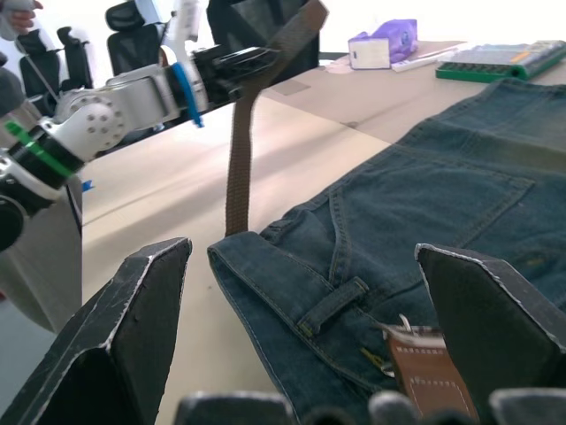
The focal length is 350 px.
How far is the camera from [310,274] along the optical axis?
26.4 cm

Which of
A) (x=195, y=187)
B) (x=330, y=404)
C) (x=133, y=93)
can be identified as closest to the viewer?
(x=330, y=404)

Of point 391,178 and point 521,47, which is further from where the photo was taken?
point 521,47

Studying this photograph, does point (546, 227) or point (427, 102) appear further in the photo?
point (427, 102)

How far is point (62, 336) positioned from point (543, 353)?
83mm

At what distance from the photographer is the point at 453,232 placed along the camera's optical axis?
0.907 ft

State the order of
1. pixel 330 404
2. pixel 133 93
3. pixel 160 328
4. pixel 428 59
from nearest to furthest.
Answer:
pixel 160 328 → pixel 330 404 → pixel 133 93 → pixel 428 59

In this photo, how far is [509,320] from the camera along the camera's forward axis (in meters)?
0.066

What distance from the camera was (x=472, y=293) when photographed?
0.077m

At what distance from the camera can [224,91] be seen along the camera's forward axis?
0.364 m

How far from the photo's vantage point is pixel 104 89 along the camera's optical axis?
0.338m

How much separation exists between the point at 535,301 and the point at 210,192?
0.414 meters

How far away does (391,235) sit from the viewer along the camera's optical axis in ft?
0.959

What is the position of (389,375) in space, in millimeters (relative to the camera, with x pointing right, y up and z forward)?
(57, -90, 188)

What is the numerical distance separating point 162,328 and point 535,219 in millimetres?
286

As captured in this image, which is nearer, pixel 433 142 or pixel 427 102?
pixel 433 142

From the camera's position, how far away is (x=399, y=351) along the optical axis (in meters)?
0.174

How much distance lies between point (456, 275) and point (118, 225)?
44.0 centimetres

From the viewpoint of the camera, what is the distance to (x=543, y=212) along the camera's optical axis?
0.265 metres

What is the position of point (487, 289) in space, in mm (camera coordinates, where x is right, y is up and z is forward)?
(42, -17, 72)

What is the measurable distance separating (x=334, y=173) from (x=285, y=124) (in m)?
0.209

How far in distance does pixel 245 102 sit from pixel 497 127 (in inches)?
11.35

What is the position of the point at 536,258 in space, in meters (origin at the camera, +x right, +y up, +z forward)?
(0.167, -0.033, 0.229)
